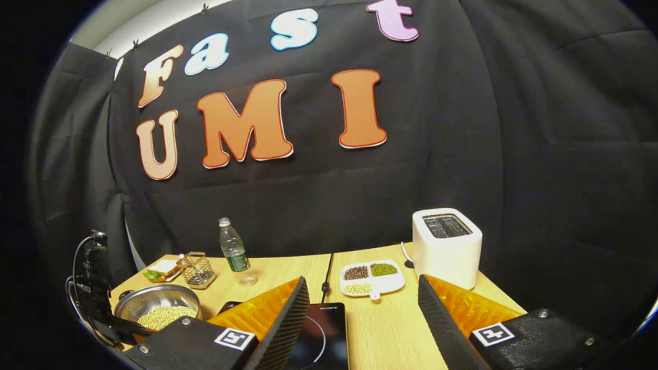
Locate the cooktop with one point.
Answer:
[322,361]

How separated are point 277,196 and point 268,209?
0.07m

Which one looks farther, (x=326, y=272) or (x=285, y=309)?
(x=326, y=272)

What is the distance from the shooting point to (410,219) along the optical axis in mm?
781

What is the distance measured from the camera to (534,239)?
21.99 inches

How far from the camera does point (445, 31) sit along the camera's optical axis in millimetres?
628

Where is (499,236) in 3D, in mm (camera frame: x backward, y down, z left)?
(-733, 246, -683)

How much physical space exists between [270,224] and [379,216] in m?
0.40

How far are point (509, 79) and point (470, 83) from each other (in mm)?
167

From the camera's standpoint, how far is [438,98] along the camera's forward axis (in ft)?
2.26

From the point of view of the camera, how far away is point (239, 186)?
80.9cm

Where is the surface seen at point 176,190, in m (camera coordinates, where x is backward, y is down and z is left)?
(-0.831, 0.030, 0.654)

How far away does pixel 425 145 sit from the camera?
0.73 m

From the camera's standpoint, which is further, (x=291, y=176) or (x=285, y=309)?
(x=291, y=176)

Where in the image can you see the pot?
[157,309]

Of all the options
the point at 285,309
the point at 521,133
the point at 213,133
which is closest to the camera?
the point at 285,309

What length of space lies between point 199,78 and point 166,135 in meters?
0.30

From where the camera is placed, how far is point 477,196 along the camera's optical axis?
737 millimetres

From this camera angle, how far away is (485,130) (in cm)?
68.8
